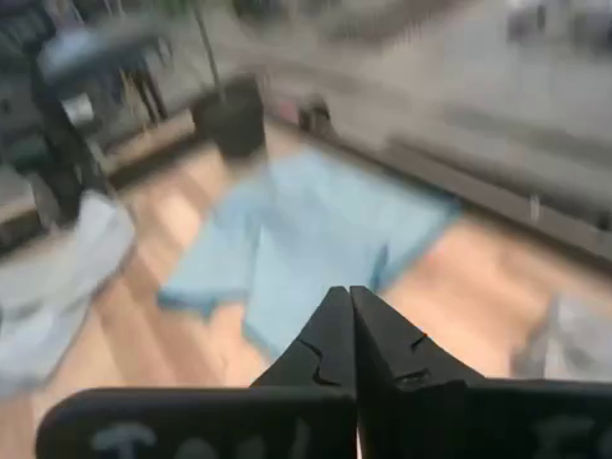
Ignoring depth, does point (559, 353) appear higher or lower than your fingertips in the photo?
Lower.

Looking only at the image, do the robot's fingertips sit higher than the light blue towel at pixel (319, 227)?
No.

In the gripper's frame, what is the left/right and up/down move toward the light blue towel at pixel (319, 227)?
Right: 1.0 cm, down: 12.0 cm.

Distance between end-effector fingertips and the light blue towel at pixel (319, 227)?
41.0 cm.

